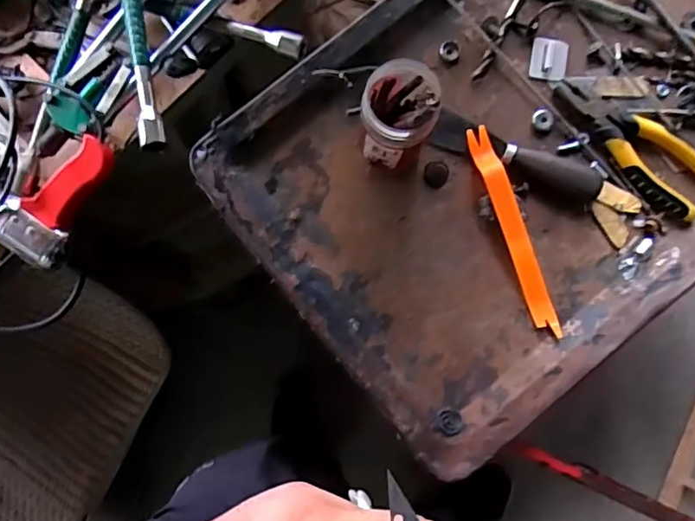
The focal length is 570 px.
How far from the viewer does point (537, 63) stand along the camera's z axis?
550 millimetres

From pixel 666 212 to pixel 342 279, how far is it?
301 millimetres

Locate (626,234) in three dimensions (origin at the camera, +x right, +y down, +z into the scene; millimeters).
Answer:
(254, -23, 527)

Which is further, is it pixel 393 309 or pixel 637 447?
pixel 637 447

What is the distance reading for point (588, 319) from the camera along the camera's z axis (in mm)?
514

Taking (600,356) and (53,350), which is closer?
(600,356)

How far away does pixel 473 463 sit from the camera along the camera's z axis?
1.594ft

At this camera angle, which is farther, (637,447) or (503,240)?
(637,447)

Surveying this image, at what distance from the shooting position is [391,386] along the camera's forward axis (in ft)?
1.62

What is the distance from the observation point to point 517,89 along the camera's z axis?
0.55 metres

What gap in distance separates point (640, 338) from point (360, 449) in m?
0.62

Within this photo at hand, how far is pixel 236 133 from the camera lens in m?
0.53

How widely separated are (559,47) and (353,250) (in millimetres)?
282

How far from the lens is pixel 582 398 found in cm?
122.2

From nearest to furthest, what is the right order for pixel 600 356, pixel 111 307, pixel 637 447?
pixel 600 356 < pixel 111 307 < pixel 637 447

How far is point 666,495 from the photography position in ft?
3.86

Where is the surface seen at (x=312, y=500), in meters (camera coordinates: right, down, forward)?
(-0.012, 0.086, 0.203)

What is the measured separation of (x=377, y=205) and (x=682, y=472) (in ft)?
3.45

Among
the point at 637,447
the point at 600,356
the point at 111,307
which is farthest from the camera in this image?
the point at 637,447

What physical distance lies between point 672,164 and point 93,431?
0.96m

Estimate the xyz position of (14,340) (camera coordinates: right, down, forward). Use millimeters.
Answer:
(-580, 139, 970)

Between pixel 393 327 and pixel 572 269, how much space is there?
17.3 cm

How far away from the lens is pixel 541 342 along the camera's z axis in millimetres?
513
